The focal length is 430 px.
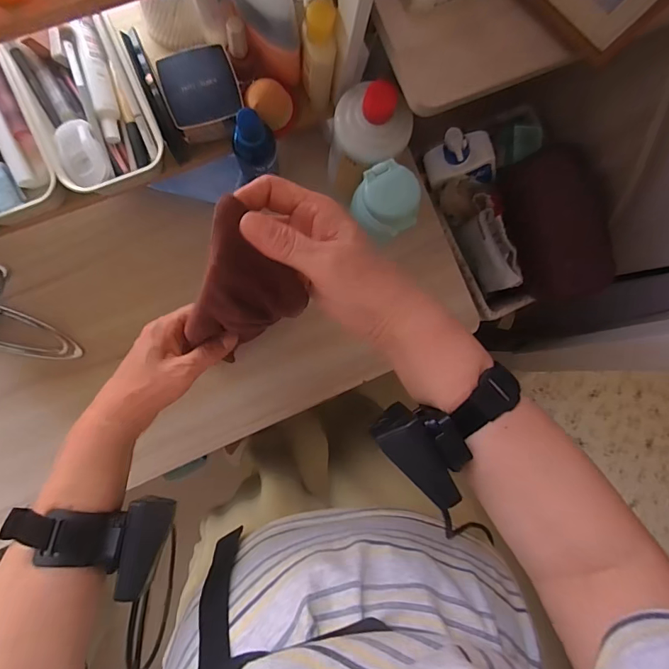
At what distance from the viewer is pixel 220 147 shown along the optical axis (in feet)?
1.501

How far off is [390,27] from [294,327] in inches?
12.87

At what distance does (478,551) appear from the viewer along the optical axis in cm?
41.1

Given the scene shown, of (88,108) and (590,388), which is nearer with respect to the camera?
(88,108)

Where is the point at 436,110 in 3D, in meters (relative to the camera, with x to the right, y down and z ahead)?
(0.086, -0.190, 0.366)

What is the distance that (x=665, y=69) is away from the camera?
1.540ft

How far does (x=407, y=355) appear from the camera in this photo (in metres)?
0.284

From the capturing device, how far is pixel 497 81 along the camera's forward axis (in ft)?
1.219

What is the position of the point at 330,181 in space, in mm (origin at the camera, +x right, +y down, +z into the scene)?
(-5, -194, 552)

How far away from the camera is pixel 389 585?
0.330m

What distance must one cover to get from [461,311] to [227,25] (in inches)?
16.11

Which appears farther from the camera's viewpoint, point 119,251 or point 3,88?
point 119,251

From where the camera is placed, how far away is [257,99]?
40.9 centimetres

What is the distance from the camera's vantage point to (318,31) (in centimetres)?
37.0

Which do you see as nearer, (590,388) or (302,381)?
(302,381)

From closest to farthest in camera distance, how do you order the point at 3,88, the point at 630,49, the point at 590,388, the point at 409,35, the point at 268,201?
the point at 268,201 < the point at 409,35 < the point at 3,88 < the point at 630,49 < the point at 590,388

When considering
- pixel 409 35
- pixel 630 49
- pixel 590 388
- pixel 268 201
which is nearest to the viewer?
pixel 268 201

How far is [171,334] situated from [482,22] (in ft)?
1.230

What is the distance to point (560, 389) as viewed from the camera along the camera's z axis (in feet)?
2.873

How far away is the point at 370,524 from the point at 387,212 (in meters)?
0.287

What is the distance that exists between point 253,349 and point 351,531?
0.256m

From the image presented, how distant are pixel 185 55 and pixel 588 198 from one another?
52.4 centimetres

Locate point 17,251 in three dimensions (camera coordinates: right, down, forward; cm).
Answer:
(-36.6, -9.6, 50.0)
